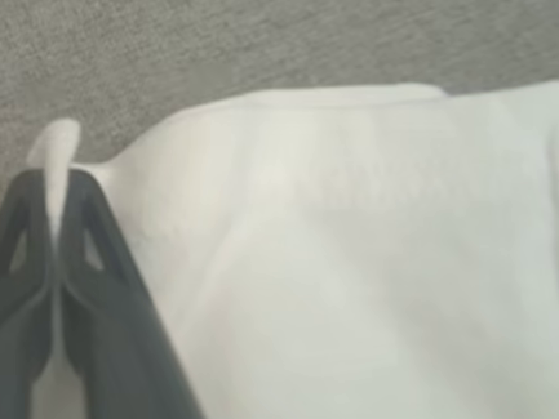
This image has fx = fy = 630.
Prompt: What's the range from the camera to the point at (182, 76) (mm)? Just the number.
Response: 129

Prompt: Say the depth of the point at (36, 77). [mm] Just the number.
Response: 117

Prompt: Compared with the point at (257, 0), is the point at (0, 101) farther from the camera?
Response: Nope

